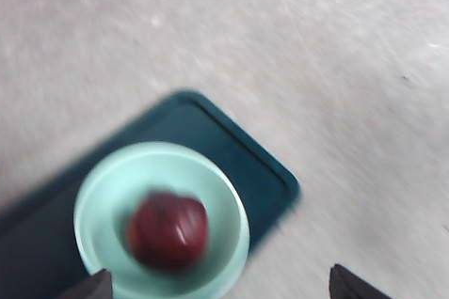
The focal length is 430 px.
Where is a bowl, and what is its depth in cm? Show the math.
Location: (141, 168)
Edges: (99, 162), (223, 295)
Span in pixels = sqrt((223 - 99)^2 + (295 - 162)^2) = 182 px
Physical span: about 13.3 cm
Depth = focal length * physical span / span in pixels = 430 * 13.3 / 182 = 31.4 cm
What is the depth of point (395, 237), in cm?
41.6
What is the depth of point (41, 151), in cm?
36.9
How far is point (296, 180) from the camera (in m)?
0.41
